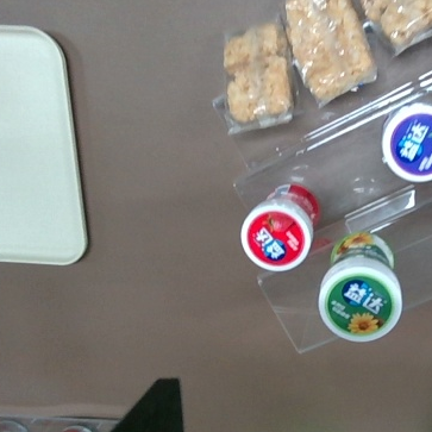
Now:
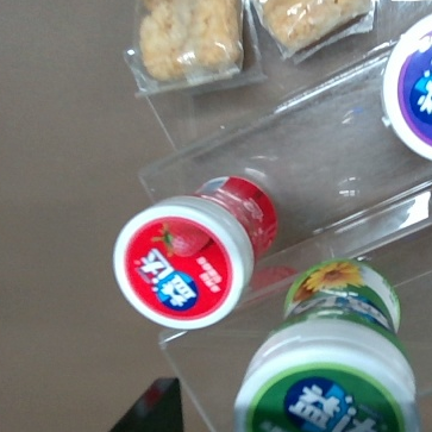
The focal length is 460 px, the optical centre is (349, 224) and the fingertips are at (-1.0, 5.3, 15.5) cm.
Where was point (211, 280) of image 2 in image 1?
[293, 244]
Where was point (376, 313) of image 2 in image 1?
[381, 256]
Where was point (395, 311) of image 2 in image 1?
[391, 258]
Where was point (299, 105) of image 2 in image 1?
[332, 140]
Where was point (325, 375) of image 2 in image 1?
[359, 278]
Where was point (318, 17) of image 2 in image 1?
[341, 83]
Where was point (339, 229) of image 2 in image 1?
[357, 214]
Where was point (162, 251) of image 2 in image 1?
[267, 229]
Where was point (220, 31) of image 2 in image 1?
[281, 93]
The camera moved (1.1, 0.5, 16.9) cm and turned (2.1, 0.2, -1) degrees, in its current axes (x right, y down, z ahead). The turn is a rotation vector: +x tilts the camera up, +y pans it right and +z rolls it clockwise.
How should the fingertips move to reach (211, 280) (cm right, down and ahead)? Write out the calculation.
Same point in image 1: (293, 244)
Lens distortion: small
Without the rotation = (293, 244) rotated by (-2.1, -0.2, 1) degrees = (291, 260)
Disparity in x = 291 − 211 = 80 px
Pixels from centre = 291 − 349 = -58 px
Depth = (focal length × move right − pixels from centre × move ahead) / disparity = (460 × 1.1 − (-58) × 16.9) / 80 = (506 − (-980.2)) / 80 = 1486.2 / 80 = 18.6 cm
Right of the camera = (x − centre x) × depth / focal length = (211 − 349) × 18.6 / 460 = -5.6 cm
Down from the camera = (y − centre y) × depth / focal length = (280 − 224) × 18.6 / 460 = 2.3 cm
From the fingertips = (right, down, depth) − fingertips = (-5.6, 2.3, 18.6) − (-1.0, 5.3, 15.5) = (-4.6, -3.0, 3.1) cm
Between the fingers? no
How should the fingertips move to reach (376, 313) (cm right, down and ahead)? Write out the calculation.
Same point in image 1: (381, 256)
Lens distortion: small
Without the rotation = (381, 256) rotated by (-2.1, -0.2, 1) degrees = (379, 274)
Disparity in y = 274 − 313 = -39 px
Pixels from centre = 274 − 224 = 50 px
Depth = (focal length × move down − pixels from centre × move ahead) / disparity = (460 × 0.5 − 50 × 16.9) / (-39) = (230 − 845) / (-39) = -615 / (-39) = 15.8 cm
Right of the camera = (x − centre x) × depth / focal length = (376 − 349) × 15.8 / 460 = 0.9 cm
Down from the camera = (y − centre y) × depth / focal length = (313 − 224) × 15.8 / 460 = 3.1 cm
From the fingertips = (right, down, depth) − fingertips = (0.9, 3.1, 15.8) − (-1.0, 5.3, 15.5) = (1.9, -2.2, 0.3) cm
Between the fingers? no
